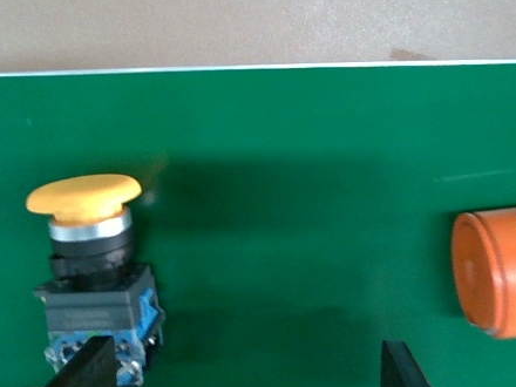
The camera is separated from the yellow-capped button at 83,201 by 6.2 in.
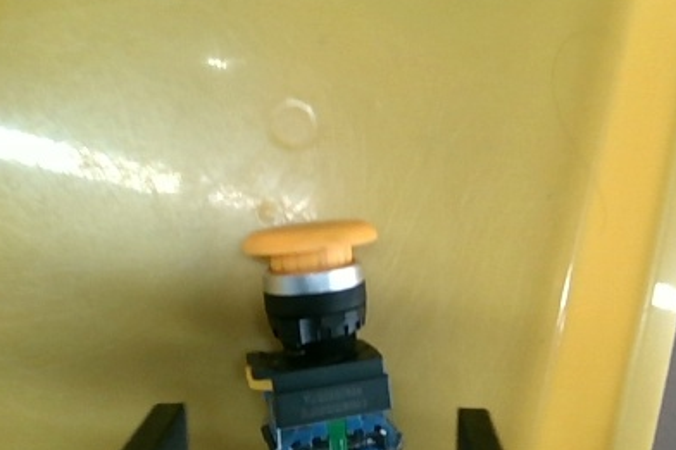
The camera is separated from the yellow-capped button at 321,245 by 7.4 in.
